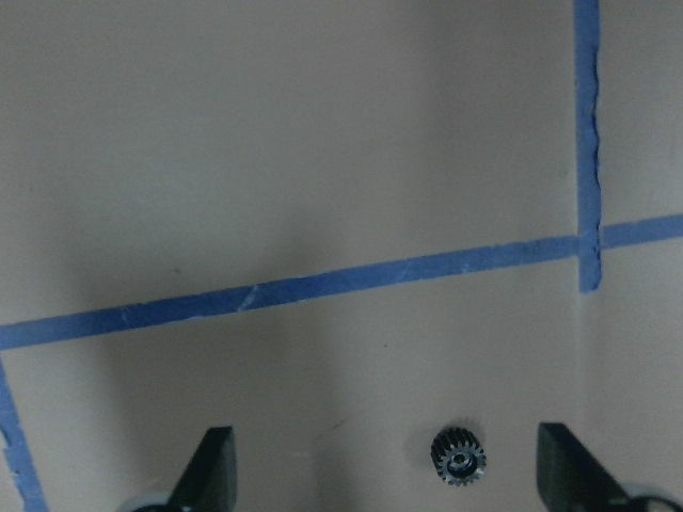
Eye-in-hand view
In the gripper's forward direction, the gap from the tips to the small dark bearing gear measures fifty-three millimetres.
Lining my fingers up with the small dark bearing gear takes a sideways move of thirty-seven millimetres to the right.
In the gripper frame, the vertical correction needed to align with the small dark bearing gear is thirty-six millimetres down.
